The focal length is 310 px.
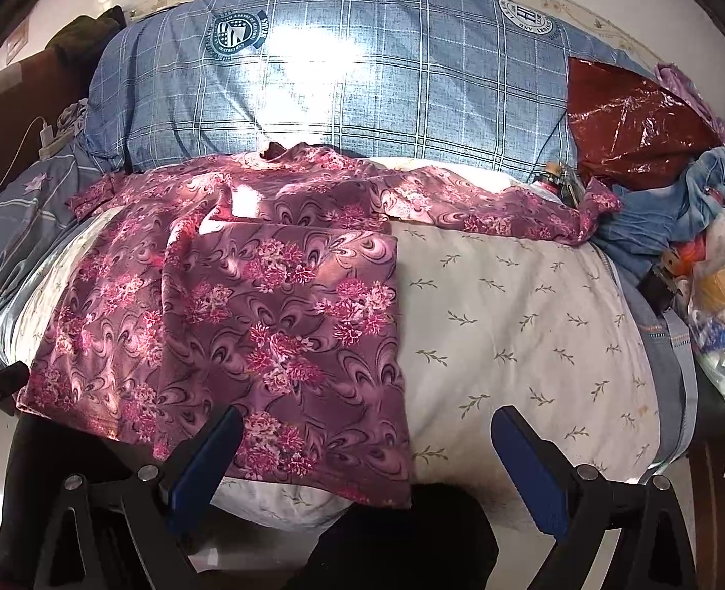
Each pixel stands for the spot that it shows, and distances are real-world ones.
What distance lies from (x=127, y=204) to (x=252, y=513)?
18.69 inches

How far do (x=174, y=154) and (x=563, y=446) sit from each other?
0.790 m

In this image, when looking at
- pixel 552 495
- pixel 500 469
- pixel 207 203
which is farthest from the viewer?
pixel 207 203

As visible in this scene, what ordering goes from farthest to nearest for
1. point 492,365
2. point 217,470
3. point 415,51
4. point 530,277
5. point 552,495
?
point 415,51, point 530,277, point 492,365, point 217,470, point 552,495

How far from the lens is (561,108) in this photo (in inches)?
16.79

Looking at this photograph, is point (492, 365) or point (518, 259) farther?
point (518, 259)

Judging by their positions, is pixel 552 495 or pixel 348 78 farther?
pixel 348 78

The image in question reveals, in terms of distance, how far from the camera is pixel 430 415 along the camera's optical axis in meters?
0.208

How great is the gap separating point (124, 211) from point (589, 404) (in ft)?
2.078

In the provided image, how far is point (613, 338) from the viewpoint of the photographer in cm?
24.7

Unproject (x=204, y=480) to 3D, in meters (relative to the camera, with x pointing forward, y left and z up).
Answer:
(0.069, 0.046, -0.053)

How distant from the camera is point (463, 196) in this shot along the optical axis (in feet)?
1.330

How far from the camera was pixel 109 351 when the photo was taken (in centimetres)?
21.9

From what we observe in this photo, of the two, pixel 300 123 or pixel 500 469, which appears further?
pixel 300 123

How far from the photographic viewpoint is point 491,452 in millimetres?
194

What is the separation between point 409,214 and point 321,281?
14.3 cm

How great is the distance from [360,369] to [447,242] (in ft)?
0.595

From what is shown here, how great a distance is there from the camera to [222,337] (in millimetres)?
236

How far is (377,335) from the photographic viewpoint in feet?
0.762

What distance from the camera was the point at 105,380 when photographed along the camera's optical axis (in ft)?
0.681

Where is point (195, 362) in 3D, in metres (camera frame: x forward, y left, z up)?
(0.207, 0.127, -0.049)

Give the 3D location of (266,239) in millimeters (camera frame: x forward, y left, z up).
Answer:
(278, 90, 53)

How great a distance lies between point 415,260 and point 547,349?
155mm
